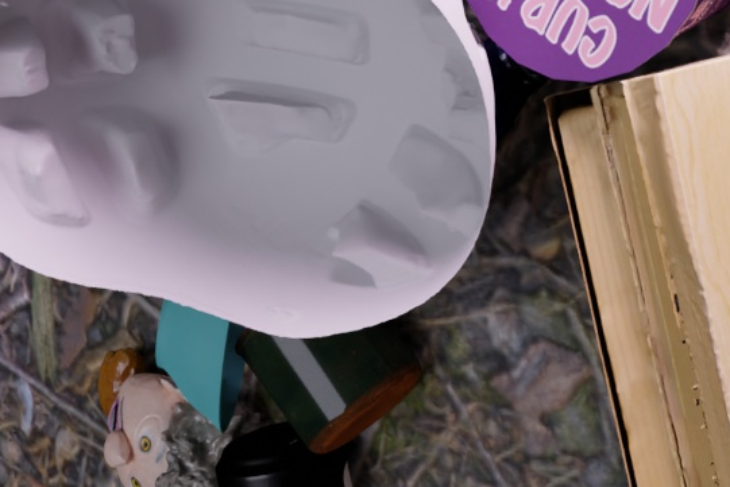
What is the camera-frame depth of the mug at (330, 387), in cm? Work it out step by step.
Edges: (248, 367), (421, 367)
Physical size parallel to the image plane: about 10.5 cm
Size in pixels = 421 - 248 = 173 px
Focal length: about 1240 px
Depth = focal length * physical size / size in pixels = 1240 * 10.5 / 173 = 75.3 cm
